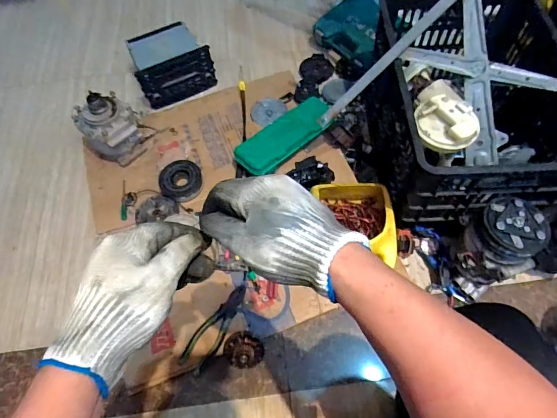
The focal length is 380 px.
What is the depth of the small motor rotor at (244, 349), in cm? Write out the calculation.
Opposite edges: (223, 349), (264, 349)
True size across the line of sight ~ 8.2 cm
Apparent size = 264 - 223 = 41 px
Distance = focal length * true size / apparent size = 380 * 8.2 / 41 = 76.0 cm
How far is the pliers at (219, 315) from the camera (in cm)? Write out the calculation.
Opposite edges: (245, 292), (194, 369)
True size across the line of sight ~ 19.0 cm
Apparent size = sqrt((245 - 194)**2 + (369 - 292)**2) = 92 px
Distance = focal length * true size / apparent size = 380 * 19.0 / 92 = 78.5 cm
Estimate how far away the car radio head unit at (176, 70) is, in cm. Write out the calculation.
Opposite edges: (134, 76), (209, 49)
True size across the line of sight ~ 23.3 cm
Apparent size = sqrt((209 - 134)**2 + (76 - 49)**2) = 80 px
Distance = focal length * true size / apparent size = 380 * 23.3 / 80 = 110.7 cm
